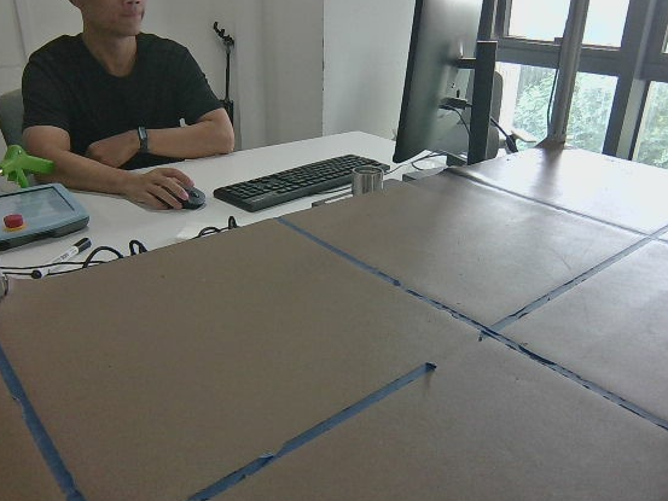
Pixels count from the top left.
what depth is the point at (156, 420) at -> About 0.457 metres
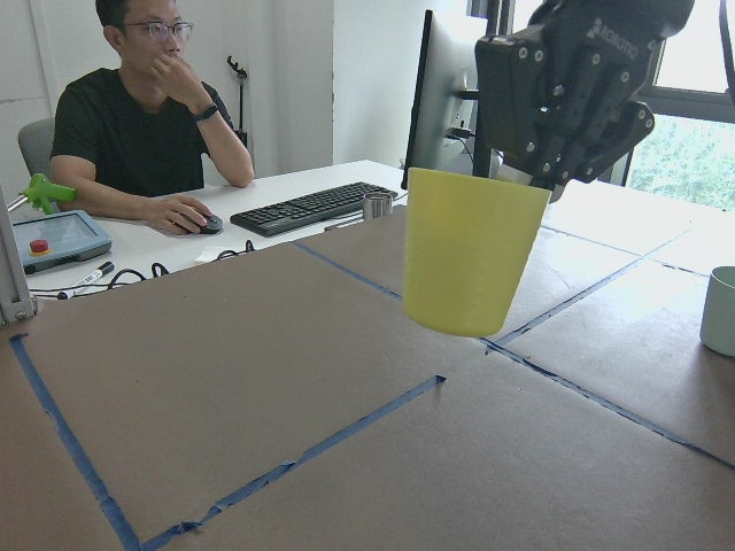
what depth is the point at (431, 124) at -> About 1.022 metres
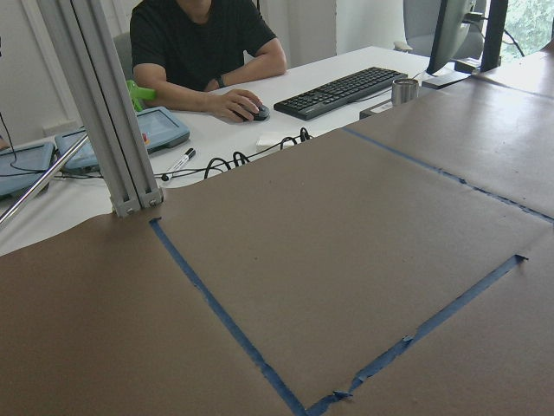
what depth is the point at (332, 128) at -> About 0.992 metres
